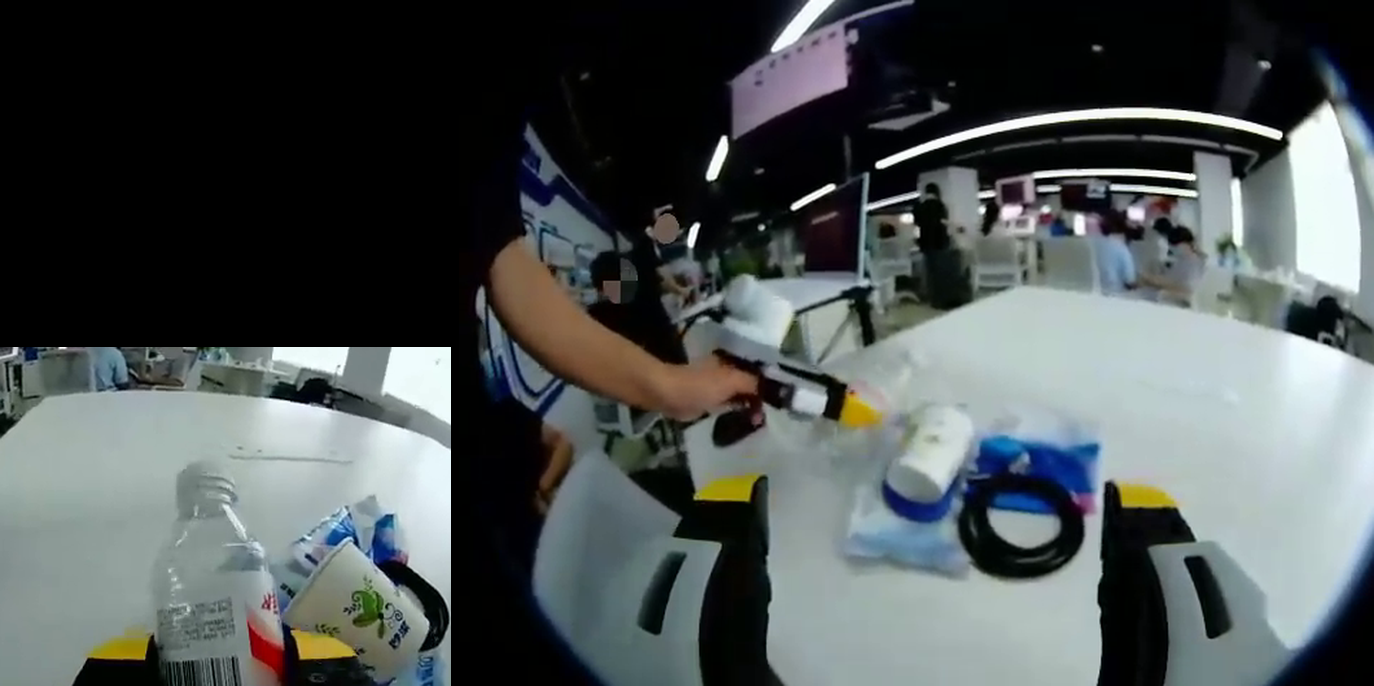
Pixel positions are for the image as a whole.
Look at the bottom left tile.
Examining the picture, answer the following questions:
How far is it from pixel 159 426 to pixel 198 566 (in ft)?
1.593

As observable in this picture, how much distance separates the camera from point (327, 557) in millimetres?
151

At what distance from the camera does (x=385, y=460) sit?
63.0cm

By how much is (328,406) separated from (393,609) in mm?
2853

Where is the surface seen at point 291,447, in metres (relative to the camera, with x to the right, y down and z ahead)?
(0.135, -0.141, 0.541)

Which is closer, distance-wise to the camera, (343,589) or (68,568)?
(343,589)

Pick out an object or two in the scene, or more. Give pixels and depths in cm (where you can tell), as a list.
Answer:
- clear water bottle (213, 596)
- black cable coil (431, 596)
- white paper cup (362, 615): 13.2 cm
- white table (57, 498): 28.1 cm

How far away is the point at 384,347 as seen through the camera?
6.856ft

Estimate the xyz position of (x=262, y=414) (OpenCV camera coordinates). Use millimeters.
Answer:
(110, -298, 757)

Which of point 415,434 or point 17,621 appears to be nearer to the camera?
point 17,621

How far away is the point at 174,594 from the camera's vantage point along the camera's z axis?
104mm

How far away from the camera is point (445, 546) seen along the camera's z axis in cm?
33.2

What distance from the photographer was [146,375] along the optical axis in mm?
2014

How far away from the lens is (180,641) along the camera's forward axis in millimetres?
92

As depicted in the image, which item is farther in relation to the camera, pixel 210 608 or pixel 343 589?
pixel 343 589

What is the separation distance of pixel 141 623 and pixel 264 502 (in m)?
0.217

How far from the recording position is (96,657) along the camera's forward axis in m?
0.081

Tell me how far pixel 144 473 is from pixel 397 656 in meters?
0.345
